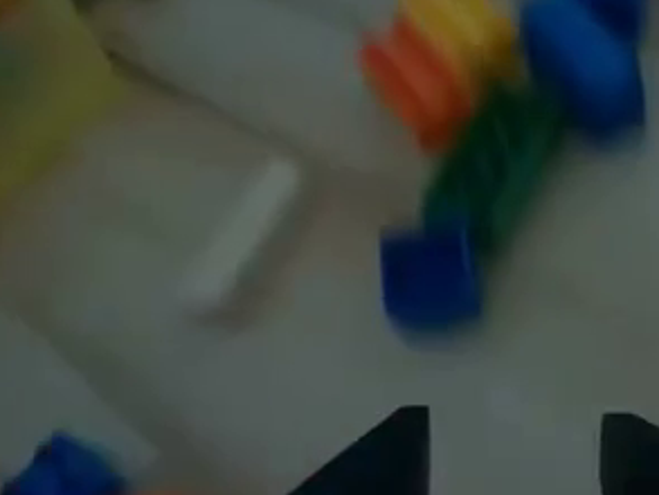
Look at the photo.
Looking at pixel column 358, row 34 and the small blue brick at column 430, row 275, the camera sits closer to the small blue brick at column 430, row 275.
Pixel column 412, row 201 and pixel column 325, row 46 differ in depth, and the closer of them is pixel column 412, row 201.
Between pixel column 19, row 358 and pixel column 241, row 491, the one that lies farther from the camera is pixel column 19, row 358.
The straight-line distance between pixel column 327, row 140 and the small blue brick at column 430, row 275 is 4.5 in.
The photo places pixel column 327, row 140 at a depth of 13.5 in.
